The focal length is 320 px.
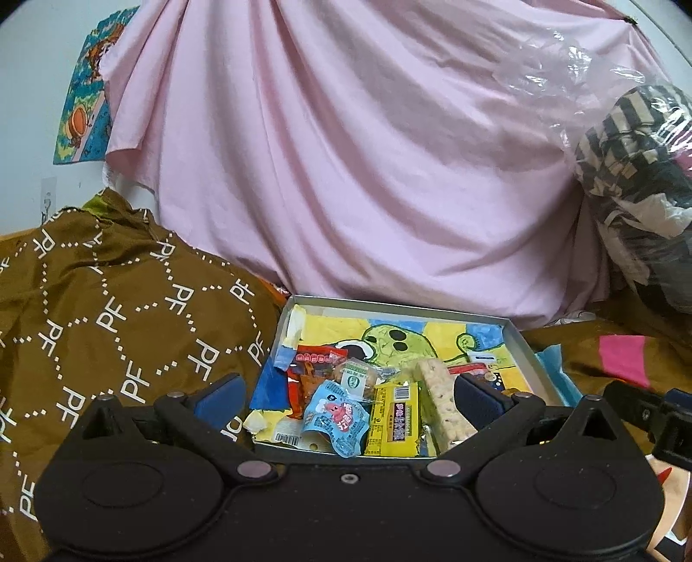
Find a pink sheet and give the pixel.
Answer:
[346, 173]

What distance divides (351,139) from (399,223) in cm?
14.6

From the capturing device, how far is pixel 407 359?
1.369 ft

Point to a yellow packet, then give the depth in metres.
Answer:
(395, 422), 0.299 metres

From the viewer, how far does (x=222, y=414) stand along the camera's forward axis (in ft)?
0.373

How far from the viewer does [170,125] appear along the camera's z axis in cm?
37.9

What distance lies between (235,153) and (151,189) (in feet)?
0.629

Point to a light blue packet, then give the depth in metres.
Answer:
[335,417], 0.272 metres

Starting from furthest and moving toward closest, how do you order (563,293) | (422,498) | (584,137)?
(563,293) > (584,137) > (422,498)

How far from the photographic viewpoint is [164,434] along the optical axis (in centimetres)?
8.0

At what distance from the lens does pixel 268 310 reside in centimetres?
36.9

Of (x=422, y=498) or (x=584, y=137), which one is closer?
(x=422, y=498)

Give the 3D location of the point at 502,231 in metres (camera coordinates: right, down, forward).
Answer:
(0.250, -0.109, 0.480)

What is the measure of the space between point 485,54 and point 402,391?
0.564 meters

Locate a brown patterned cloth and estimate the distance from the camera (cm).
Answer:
(108,329), 23.8 cm

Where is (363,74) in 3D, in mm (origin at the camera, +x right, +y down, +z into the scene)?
(21, -345, 415)

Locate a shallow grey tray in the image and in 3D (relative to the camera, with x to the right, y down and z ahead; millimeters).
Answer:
(398, 303), at (72, 9, 478)

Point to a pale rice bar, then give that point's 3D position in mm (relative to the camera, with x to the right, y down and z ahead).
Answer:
(441, 400), at (97, 109, 320)

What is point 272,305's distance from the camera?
39.6 centimetres

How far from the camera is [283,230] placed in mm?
435

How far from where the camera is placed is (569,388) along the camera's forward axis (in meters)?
0.352

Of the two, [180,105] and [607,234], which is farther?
[607,234]

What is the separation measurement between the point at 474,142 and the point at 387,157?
0.504ft
